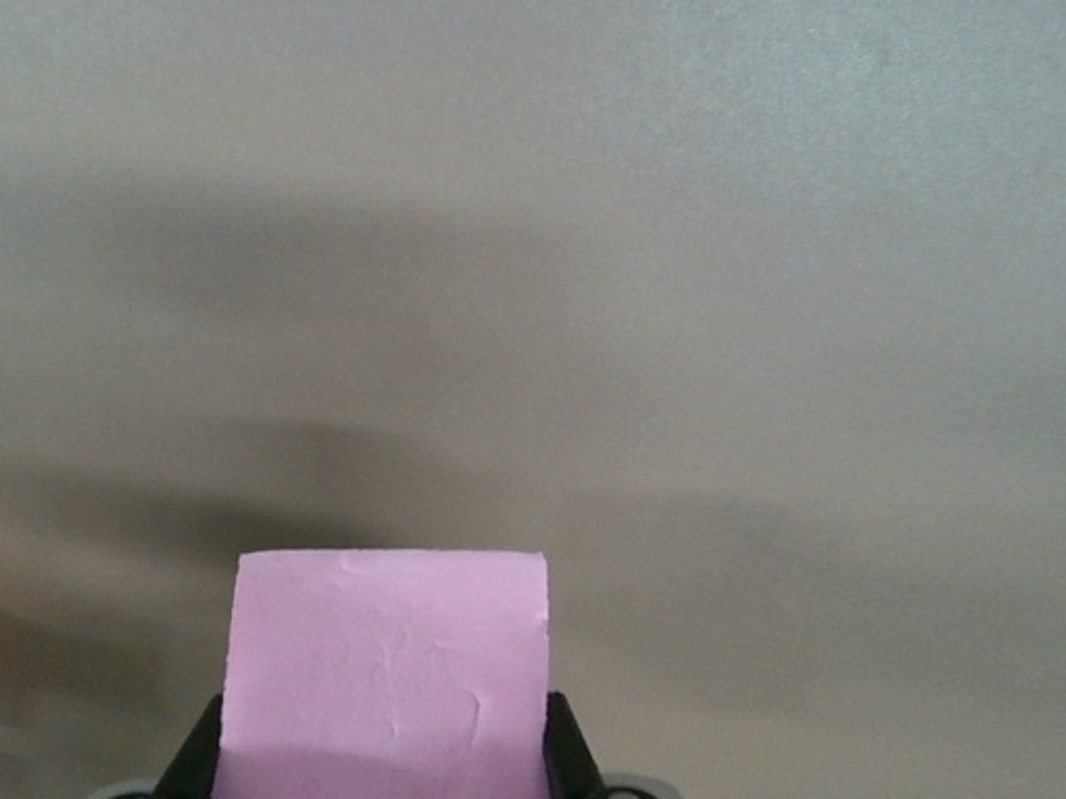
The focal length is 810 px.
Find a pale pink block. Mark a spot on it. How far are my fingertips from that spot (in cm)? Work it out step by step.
Where the fingertips would meet: at (392, 724), depth: about 16.4 cm
Pale pink block: at (386, 704), depth: about 13.5 cm
Forward = object depth - fingertip depth = 13.5 - 16.4 = -2.9 cm
Right of the fingertips: about 0.1 cm
Down from the fingertips: about -1.4 cm
Straight-line distance = sqrt(forward^2 + right^2 + down^2) = sqrt((-2.9)^2 + 0.1^2 + (-1.4)^2) = 3.2 cm
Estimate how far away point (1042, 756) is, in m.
0.295
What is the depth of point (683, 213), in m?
0.250
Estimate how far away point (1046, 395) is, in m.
0.253
